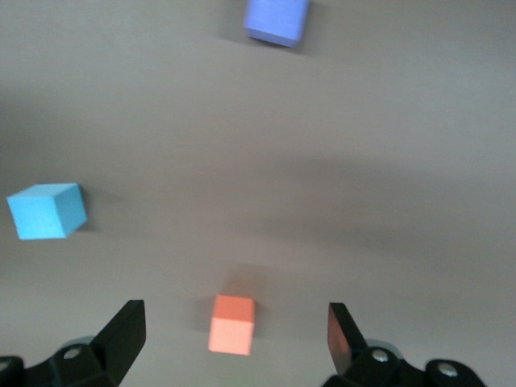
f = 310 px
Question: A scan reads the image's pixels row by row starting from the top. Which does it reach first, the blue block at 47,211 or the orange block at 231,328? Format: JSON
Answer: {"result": "the blue block"}

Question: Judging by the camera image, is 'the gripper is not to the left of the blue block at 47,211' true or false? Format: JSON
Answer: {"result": "true"}

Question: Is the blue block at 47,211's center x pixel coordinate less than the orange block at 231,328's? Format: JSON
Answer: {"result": "yes"}

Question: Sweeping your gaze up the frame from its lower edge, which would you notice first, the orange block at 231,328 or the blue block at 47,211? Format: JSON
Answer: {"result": "the orange block"}

